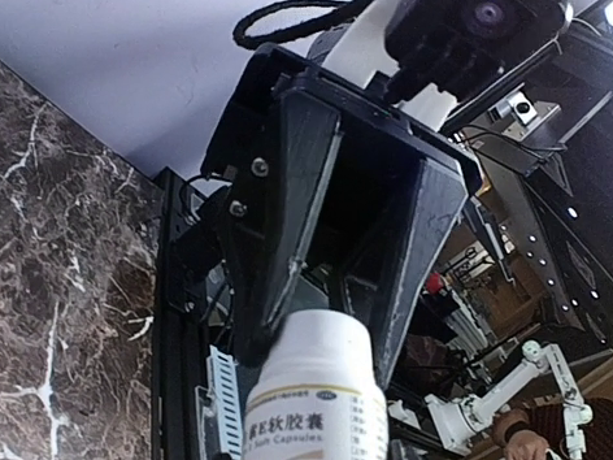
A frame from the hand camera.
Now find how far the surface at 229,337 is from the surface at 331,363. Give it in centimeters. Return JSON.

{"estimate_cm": 51.3}

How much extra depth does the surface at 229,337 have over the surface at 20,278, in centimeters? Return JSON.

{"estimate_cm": 23.3}

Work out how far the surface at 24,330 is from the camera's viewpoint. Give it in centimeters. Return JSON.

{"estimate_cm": 32.4}

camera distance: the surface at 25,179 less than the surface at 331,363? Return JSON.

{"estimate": false}

